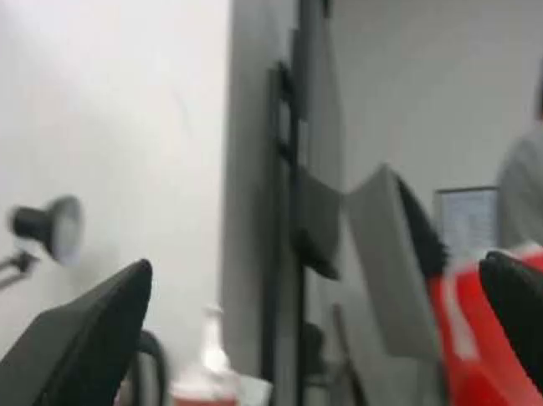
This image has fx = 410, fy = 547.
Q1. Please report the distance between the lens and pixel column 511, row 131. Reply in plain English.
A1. Estimated at 307 cm.

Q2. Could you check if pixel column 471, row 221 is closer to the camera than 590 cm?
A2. Yes

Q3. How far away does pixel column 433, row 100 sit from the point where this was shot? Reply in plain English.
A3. Somewhere near 329 cm.

